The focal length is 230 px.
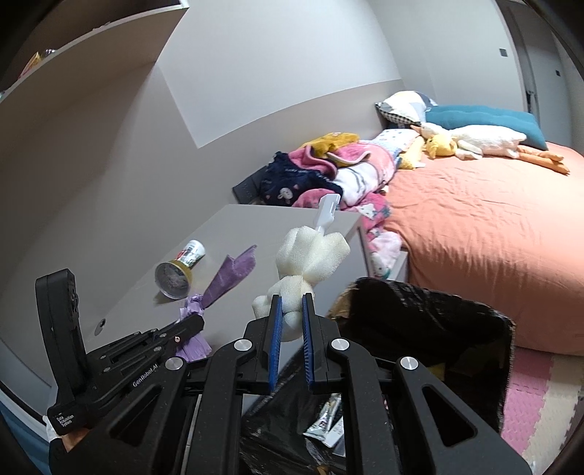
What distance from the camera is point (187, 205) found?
0.640 m

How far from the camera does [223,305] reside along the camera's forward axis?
1.134 ft

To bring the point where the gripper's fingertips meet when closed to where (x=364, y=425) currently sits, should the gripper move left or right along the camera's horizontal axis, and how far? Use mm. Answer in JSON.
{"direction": "right", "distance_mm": 17}

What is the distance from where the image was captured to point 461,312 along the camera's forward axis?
26.7 centimetres

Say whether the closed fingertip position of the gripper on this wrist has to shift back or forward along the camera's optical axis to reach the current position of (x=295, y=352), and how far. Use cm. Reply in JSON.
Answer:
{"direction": "forward", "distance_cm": 20.4}

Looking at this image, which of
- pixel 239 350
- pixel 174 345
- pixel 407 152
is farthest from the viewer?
pixel 407 152

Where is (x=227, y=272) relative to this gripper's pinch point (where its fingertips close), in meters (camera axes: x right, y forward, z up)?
(-0.064, 0.077, 0.011)

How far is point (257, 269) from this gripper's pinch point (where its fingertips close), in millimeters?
267

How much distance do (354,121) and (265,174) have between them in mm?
852

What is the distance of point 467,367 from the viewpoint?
0.289 meters

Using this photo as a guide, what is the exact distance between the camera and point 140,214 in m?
0.533

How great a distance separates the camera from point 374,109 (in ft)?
4.575

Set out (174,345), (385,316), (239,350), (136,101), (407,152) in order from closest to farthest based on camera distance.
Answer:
1. (239,350)
2. (174,345)
3. (385,316)
4. (136,101)
5. (407,152)

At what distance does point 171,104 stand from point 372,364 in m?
0.764

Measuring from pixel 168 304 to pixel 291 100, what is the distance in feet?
3.022

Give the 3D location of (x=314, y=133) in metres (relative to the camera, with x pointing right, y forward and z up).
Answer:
(0.104, 0.982, 0.541)

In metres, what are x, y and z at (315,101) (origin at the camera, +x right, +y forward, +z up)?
(0.111, 0.948, 0.718)

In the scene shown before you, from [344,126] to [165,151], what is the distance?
3.249ft

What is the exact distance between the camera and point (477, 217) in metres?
0.621

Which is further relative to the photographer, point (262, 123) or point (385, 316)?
point (262, 123)

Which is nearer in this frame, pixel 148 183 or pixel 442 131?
pixel 148 183

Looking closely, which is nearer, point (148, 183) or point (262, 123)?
point (148, 183)

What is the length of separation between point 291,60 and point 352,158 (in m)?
0.586

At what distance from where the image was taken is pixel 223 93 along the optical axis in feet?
2.052

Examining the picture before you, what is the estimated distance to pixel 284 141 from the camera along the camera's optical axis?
0.867 m

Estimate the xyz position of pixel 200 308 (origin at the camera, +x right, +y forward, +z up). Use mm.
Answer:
(-96, 212, -65)

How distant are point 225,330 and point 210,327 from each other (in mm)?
33
